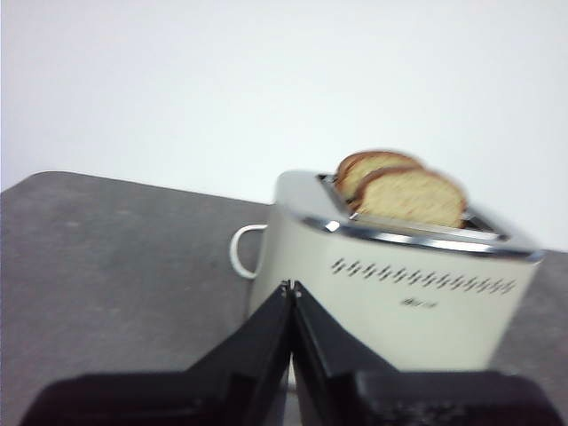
Compute the position of the bread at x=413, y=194 relative to the camera in millimetres. Axis convention: x right, y down, z forward.
(106, -16, 351)

Along the camera axes (x right, y down, z forward), how far is the toaster from the camera in each direction? Give signed values in millimetres.
(118, 70, 346)

